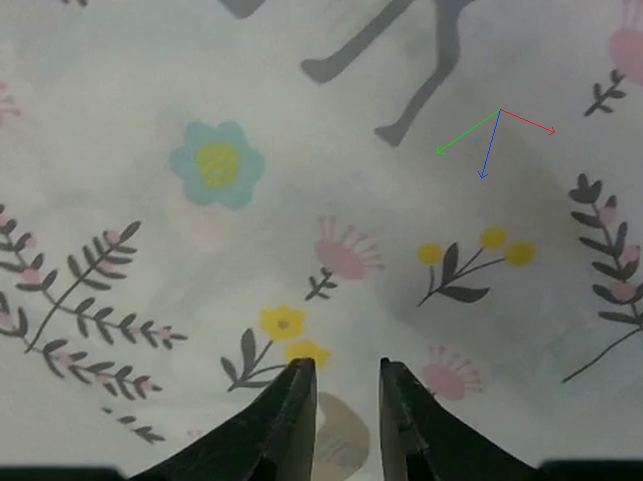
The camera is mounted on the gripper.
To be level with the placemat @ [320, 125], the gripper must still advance 0.059 m.
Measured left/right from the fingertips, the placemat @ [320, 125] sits 0.007 m left.
